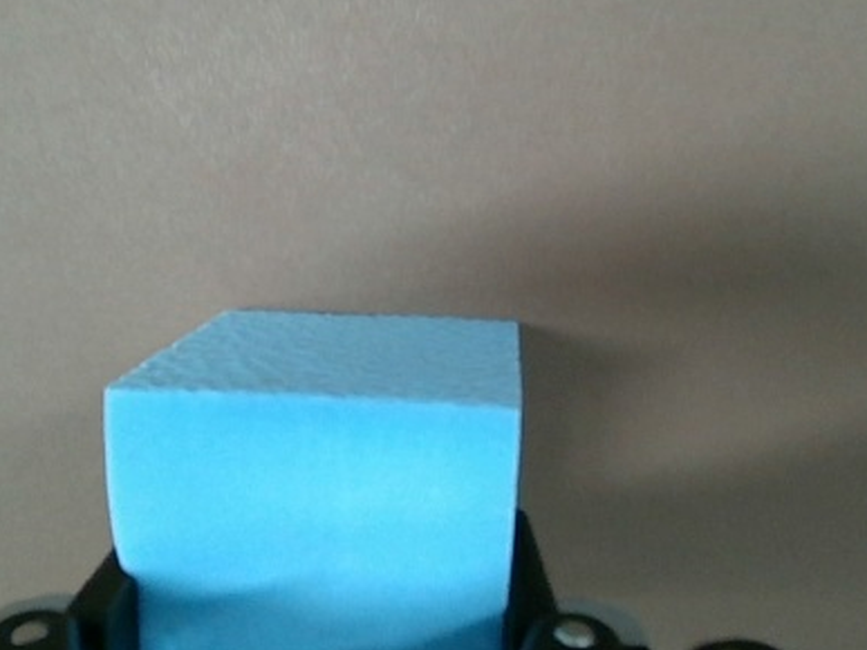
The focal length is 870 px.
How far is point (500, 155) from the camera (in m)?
0.172
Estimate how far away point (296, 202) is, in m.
0.179
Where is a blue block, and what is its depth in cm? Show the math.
Location: (312, 469)
Opposite edges: (115, 541), (511, 541)
Size in the image = 511 - 115 = 396 px
Actual size: about 5.7 cm
Distance = focal length * actual size / size in the image = 870 * 5.7 / 396 = 12.5 cm
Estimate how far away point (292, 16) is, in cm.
17.5
